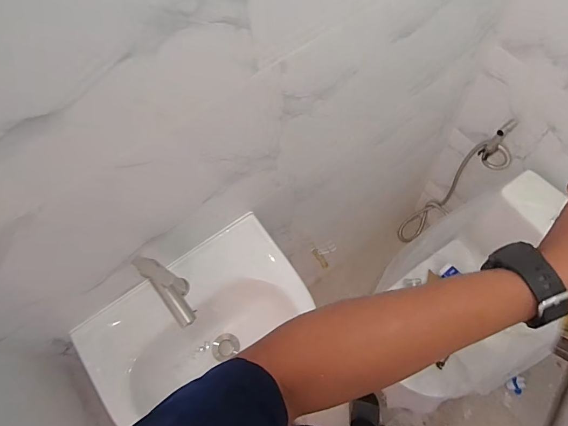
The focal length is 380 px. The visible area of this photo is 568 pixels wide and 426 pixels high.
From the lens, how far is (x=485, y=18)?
78.4 centimetres

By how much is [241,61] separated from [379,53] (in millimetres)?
267

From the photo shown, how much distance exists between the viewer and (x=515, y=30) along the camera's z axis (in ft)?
2.682

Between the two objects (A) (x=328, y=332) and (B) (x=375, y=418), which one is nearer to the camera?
(A) (x=328, y=332)

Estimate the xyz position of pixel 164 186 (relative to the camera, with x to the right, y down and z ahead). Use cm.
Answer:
(-18.3, -4.0, 59.4)

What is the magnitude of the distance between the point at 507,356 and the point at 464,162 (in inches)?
22.43

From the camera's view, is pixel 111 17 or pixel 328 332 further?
pixel 111 17

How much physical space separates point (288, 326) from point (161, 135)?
31.6 centimetres

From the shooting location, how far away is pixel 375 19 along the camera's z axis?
0.566 metres

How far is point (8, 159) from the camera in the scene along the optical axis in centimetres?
39.1

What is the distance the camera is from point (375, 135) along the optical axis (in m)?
0.903

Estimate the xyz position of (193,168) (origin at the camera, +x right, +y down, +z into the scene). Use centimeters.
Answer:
(-13.9, -6.7, 59.6)

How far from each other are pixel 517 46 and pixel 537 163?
0.996ft

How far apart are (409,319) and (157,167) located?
414 mm

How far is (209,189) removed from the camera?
64.4 centimetres

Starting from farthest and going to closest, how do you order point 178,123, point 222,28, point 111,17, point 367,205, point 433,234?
1. point 367,205
2. point 433,234
3. point 178,123
4. point 222,28
5. point 111,17

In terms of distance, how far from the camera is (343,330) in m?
0.315

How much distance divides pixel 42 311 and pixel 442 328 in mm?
613

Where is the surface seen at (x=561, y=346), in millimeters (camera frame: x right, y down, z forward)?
(255, 122, 336)

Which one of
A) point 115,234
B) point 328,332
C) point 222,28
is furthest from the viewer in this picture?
point 115,234

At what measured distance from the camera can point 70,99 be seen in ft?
1.274

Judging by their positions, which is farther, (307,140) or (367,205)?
(367,205)

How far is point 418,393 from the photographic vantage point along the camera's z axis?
3.328 feet
